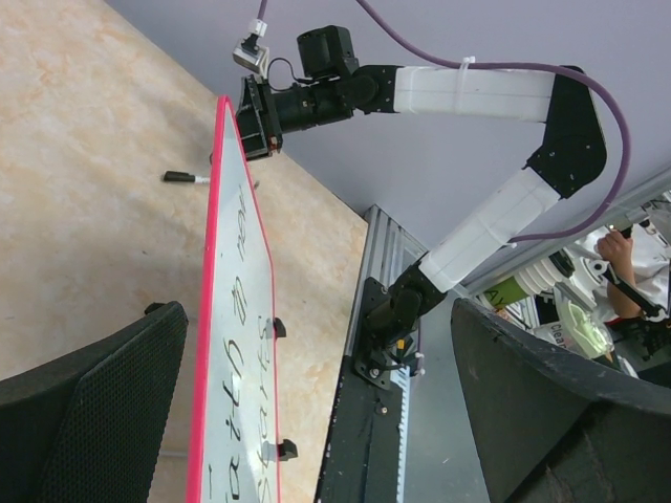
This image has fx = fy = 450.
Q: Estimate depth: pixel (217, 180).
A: About 31.3 centimetres from the camera.
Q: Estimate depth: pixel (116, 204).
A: About 52.5 centimetres from the camera.
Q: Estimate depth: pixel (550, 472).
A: About 8.5 centimetres from the camera.
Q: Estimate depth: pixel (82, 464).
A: About 8.8 centimetres from the camera.
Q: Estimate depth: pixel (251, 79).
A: About 58.9 centimetres from the camera.
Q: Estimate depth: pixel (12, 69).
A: About 52.3 centimetres from the camera.
